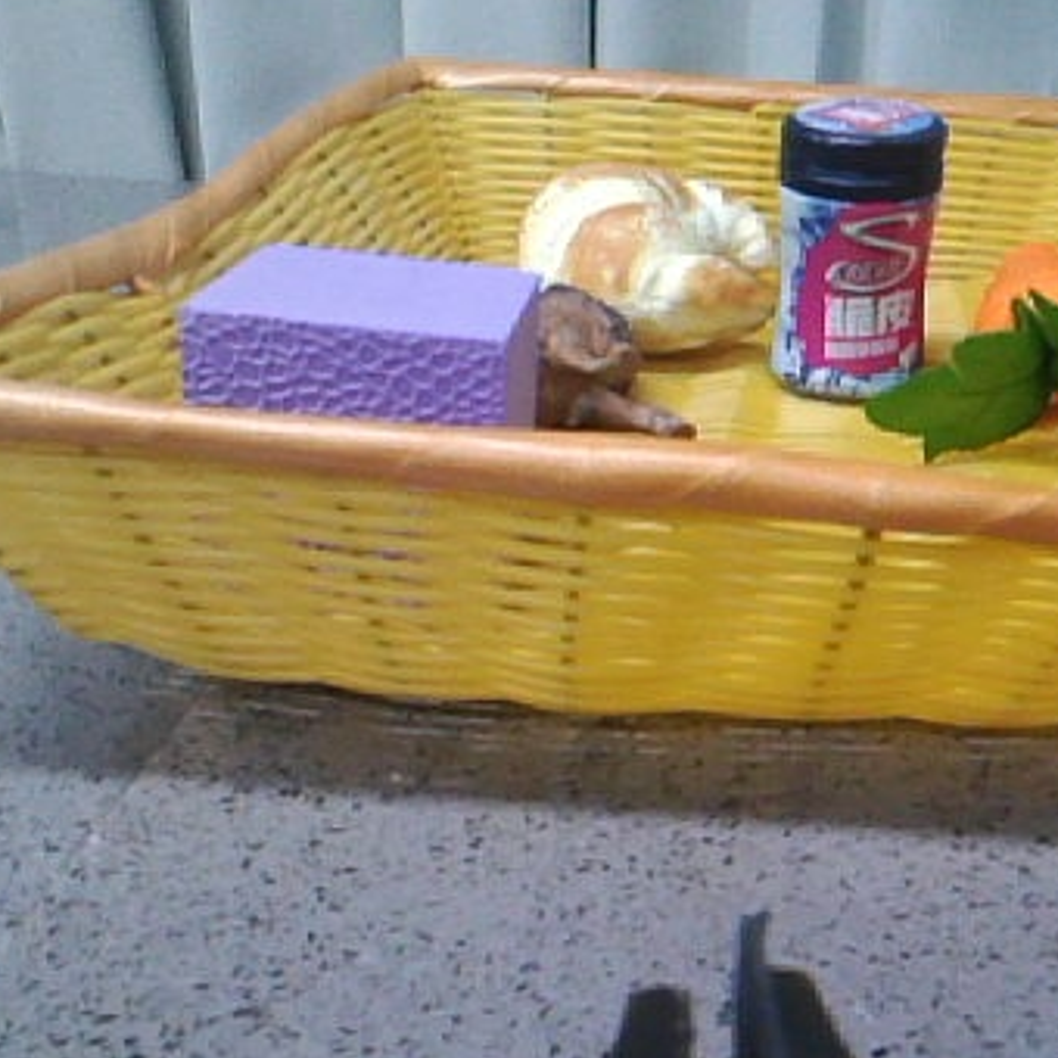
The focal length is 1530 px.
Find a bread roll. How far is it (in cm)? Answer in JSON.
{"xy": [661, 247], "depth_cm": 46.9}
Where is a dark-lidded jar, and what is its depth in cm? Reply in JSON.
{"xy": [863, 157], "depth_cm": 42.5}
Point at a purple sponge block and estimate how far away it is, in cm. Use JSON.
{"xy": [309, 328], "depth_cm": 28.1}
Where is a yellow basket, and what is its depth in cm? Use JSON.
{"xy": [779, 561], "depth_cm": 24.2}
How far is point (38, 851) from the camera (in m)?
0.262
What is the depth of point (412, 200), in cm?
53.4
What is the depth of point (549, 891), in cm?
25.6
